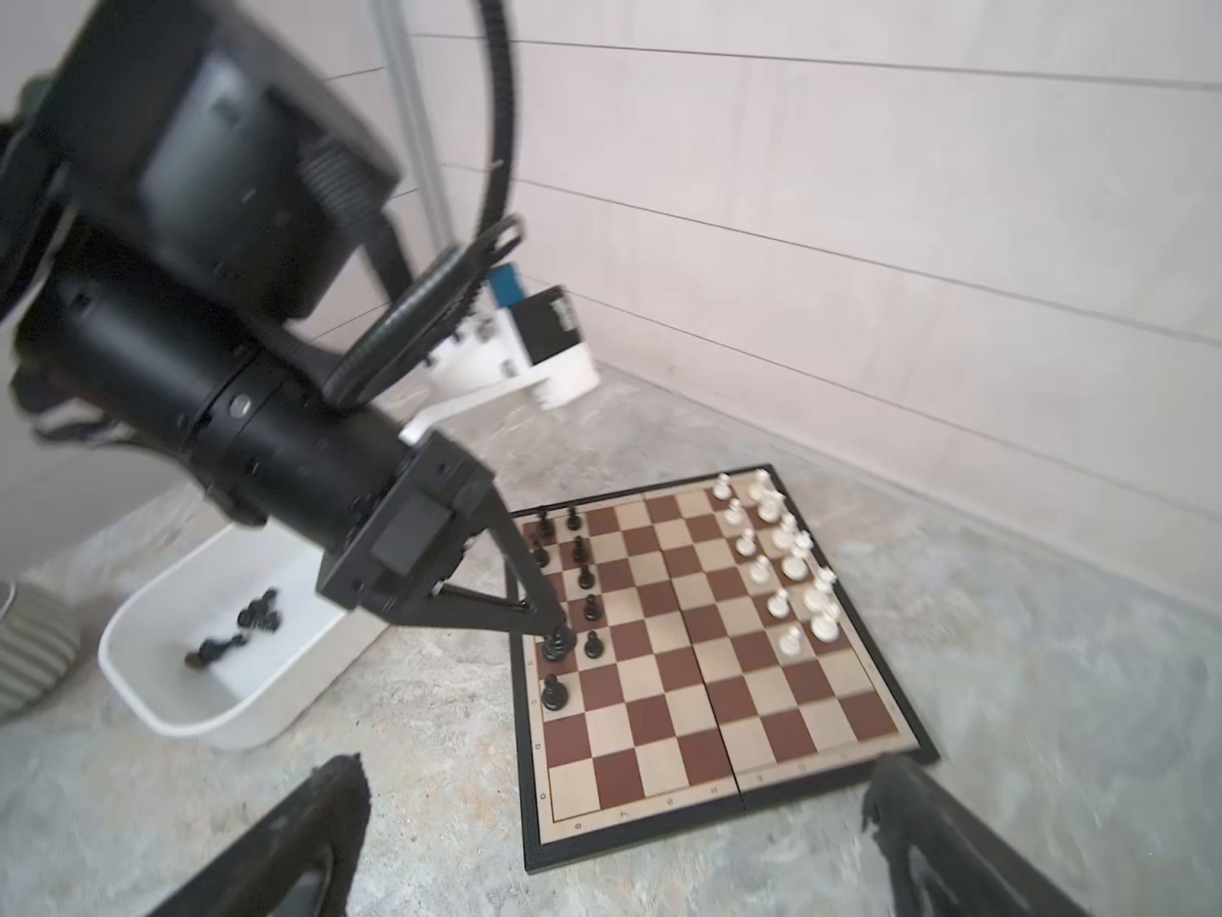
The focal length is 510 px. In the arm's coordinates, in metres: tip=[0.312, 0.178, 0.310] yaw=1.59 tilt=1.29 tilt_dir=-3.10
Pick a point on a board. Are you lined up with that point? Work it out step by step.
Board: at (695, 730)
Spot straight below the gripper: below the picture
Error right in the picture ≈ 0.045 m
Error up in the picture ≈ 0.129 m
Picture right, in the arm's axes = (cos(yaw), sin(yaw)) = (cos(1.59), sin(1.59)) = (-0.019, 1.000)
Picture up, in the arm's axes = (-sin(yaw), cos(yaw)) = (-1.000, -0.019)
Move = error right · picture right + error up · picture up = 0.045 · (-0.019, 1.000) + 0.129 · (-1.000, -0.019) = (-0.130, 0.043) m
New position = tip + move = (0.312, 0.178) + (-0.130, 0.043) = (0.182, 0.221) m
Distance to move = √((-0.130)² + 0.043²) = 0.137 m
Lined up (within 0.02 m)? 0.137 ≥ 0.02, so no
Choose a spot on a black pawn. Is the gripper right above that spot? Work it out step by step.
Black pawn: at (557, 692)
Spot straight below the gripper: below the picture
Error right in the picture ≈ -0.055 m
Error up in the picture ≈ 0.155 m
Picture right, in the arm's axes = (cos(yaw), sin(yaw)) = (cos(1.59), sin(1.59)) = (-0.019, 1.000)
Picture up, in the arm's axes = (-sin(yaw), cos(yaw)) = (-1.000, -0.019)
Move = error right · picture right + error up · picture up = -0.055 · (-0.019, 1.000) + 0.155 · (-1.000, -0.019) = (-0.154, -0.058) m
New position = tip + move = (0.312, 0.178) + (-0.154, -0.058) = (0.158, 0.120) m
Distance to move = √((-0.154)² + (-0.058)²) = 0.165 m
Lined up (within 0.02 m)? 0.165 ≥ 0.02, so no
